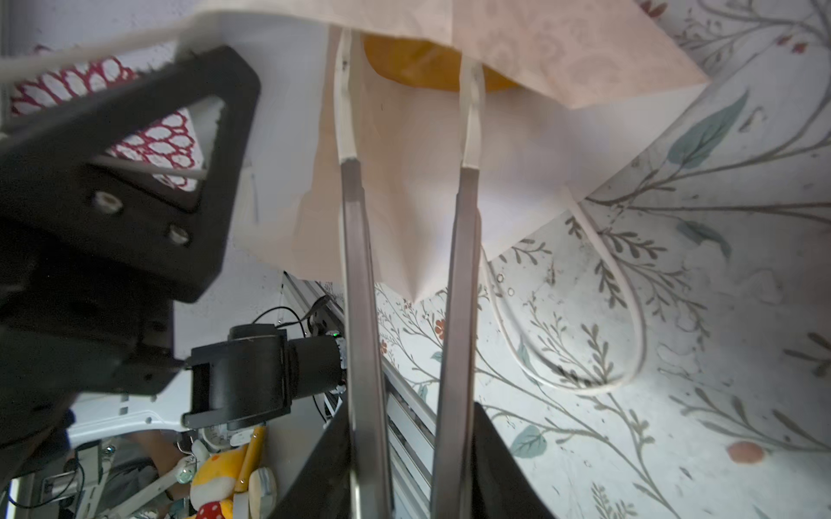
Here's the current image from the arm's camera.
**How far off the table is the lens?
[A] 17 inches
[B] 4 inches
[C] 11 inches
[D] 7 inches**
[D]

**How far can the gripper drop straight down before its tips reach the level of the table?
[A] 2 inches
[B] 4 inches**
[B]

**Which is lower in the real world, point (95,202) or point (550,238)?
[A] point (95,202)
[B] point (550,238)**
[B]

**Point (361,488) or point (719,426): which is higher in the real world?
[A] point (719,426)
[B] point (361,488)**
[B]

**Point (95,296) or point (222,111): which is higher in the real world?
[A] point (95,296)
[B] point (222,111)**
[A]

